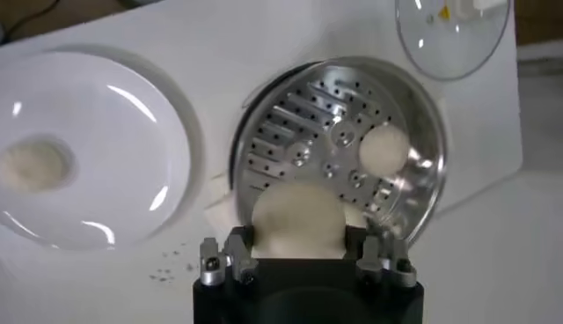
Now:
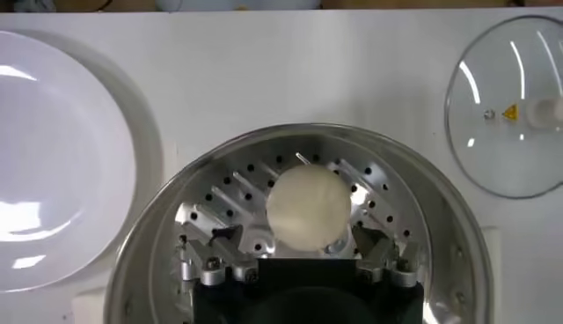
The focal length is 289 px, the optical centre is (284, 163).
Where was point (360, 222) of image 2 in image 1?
[359, 120]
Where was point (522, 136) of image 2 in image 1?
[457, 28]
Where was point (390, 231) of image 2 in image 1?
[379, 121]
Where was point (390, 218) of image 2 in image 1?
[377, 112]
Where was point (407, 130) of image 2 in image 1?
[372, 47]
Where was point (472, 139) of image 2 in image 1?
[421, 40]
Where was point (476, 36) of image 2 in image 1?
out of view
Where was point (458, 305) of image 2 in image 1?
[429, 153]
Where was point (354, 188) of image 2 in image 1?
[352, 99]
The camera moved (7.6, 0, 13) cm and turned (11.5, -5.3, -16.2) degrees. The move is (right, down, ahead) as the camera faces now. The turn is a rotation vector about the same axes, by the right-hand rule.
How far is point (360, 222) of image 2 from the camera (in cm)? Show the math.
In image 1: (359, 120)
Lens distortion: small
Without the rotation = (359, 120) rotated by (-11.5, 5.3, 16.2) degrees = (389, 204)
Shift in x = 389 − 360 = 29 px
Pixels from centre = 389 − 284 = 105 px
Depth = (focal length × move right − pixels from centre × move ahead) / shift = (289 × 7.6 − 105 × 13) / 29 = (2196.4 − 1365) / 29 = 831.4 / 29 = 28.7 cm
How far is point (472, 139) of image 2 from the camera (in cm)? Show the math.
In image 1: (421, 40)
Lens distortion: small
Without the rotation = (421, 40) rotated by (-11.5, 5.3, 16.2) degrees = (469, 144)
Shift in y = 144 − 139 = 5 px, too small to triangulate
Depth by eye ≈ 45.9 cm
